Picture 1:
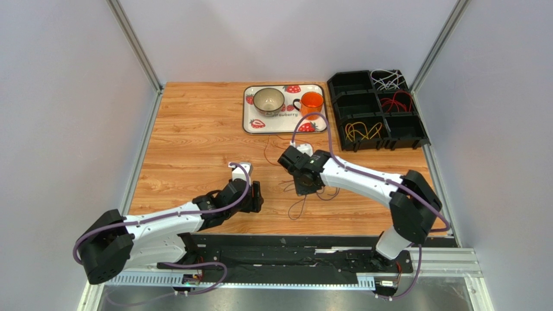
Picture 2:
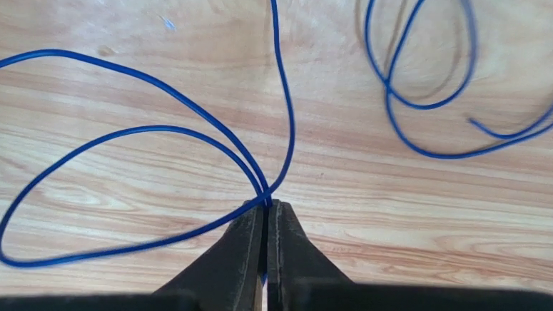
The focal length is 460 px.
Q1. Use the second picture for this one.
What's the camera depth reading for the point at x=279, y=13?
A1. 17.3 centimetres

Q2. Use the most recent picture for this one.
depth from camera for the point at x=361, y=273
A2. 24.2 centimetres

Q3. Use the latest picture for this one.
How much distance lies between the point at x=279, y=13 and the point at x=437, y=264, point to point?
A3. 15.5 centimetres

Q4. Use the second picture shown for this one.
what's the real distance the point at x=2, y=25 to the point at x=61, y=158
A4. 5.9 centimetres

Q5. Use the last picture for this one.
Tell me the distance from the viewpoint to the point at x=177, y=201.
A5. 21.3 centimetres

